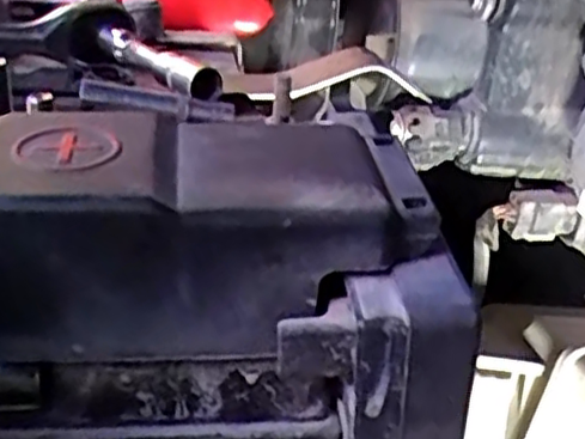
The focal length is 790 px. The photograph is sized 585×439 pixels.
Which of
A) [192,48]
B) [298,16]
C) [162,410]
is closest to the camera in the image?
[162,410]

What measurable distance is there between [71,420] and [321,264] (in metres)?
0.064

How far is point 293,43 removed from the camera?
0.472 m

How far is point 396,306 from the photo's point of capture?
0.488ft

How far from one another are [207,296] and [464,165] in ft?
1.270

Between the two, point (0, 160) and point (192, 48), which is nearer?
point (0, 160)

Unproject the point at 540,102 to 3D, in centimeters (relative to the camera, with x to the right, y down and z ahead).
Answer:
(15.2, -7.2, 49.7)

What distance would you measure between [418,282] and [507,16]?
1.170 ft

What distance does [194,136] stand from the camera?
17.3cm

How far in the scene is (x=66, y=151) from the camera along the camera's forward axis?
0.157 meters

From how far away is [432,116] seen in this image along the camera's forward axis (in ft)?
1.629

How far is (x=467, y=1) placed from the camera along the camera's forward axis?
19.00 inches

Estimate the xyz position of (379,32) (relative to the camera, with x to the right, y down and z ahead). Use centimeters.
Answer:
(5.3, -11.3, 48.4)

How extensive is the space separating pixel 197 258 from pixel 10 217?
0.115ft

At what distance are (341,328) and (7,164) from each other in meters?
0.072

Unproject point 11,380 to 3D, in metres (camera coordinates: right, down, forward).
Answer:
(-0.058, 0.033, 0.158)

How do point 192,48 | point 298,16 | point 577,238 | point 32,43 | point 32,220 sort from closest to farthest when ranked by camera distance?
point 32,220, point 32,43, point 192,48, point 298,16, point 577,238

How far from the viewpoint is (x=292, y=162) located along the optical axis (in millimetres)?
167

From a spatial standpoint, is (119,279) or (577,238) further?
(577,238)

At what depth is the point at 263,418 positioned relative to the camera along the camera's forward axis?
0.172 meters

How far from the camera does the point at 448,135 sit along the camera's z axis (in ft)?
1.635

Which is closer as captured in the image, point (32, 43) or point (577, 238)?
point (32, 43)

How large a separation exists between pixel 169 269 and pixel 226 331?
1.8 centimetres
